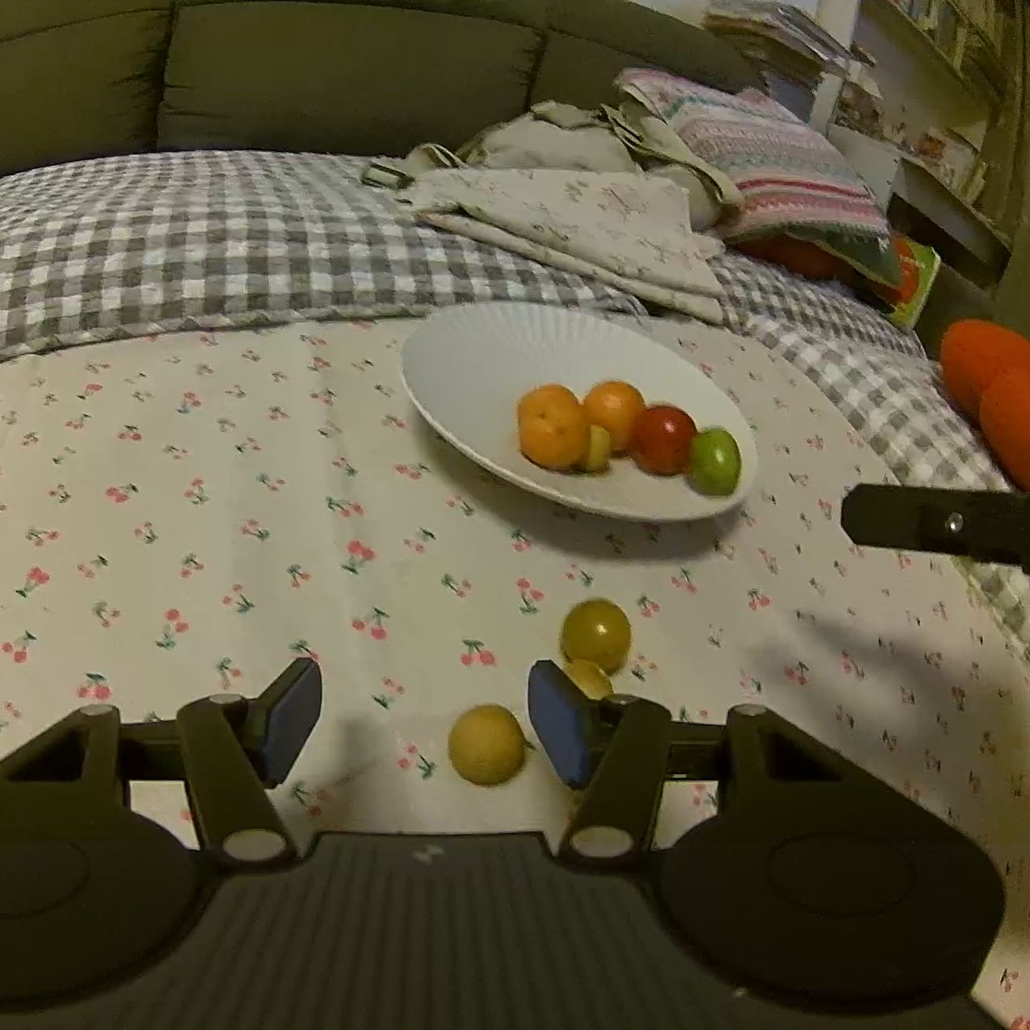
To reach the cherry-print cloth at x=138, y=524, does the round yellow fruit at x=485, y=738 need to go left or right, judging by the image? Left.
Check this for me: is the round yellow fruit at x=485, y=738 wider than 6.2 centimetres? Nope.
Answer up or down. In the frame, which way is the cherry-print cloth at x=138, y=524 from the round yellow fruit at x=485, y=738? Up.
